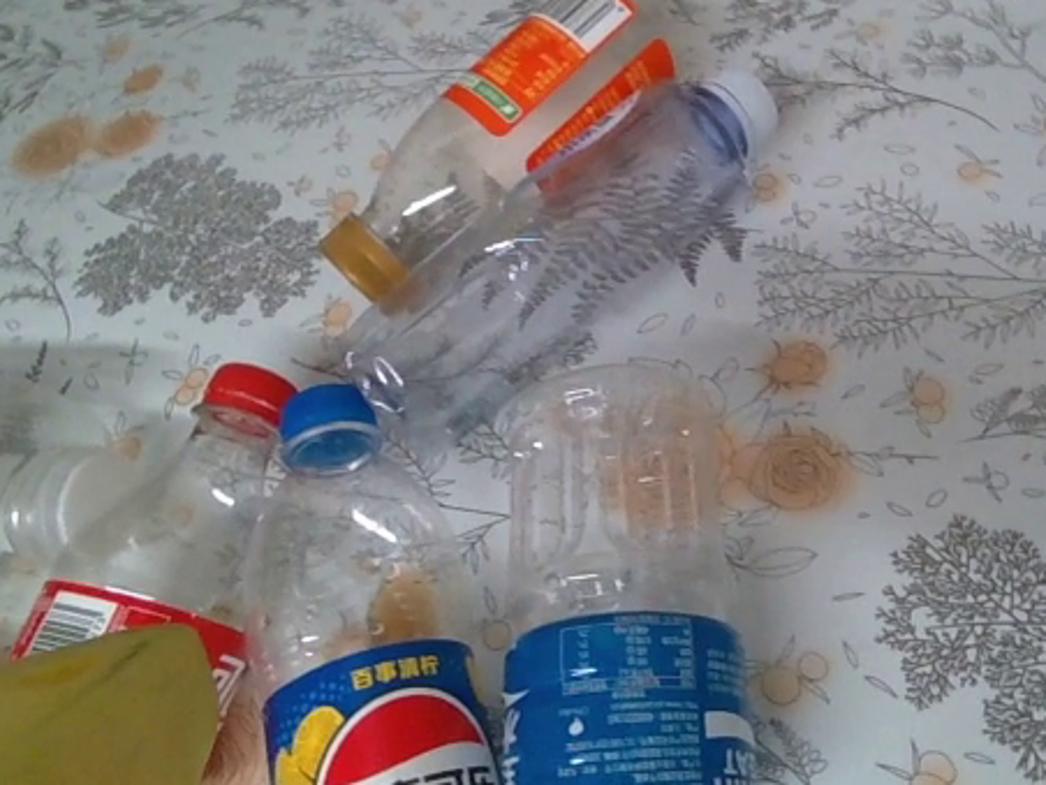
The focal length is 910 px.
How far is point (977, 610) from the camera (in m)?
0.265
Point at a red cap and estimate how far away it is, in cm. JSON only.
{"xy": [244, 387], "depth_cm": 30.0}
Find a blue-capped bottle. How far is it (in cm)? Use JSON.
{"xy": [382, 779], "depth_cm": 21.2}
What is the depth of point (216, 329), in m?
0.370
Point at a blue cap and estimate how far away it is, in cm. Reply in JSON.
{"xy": [327, 427], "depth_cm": 28.6}
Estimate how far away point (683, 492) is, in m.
0.281
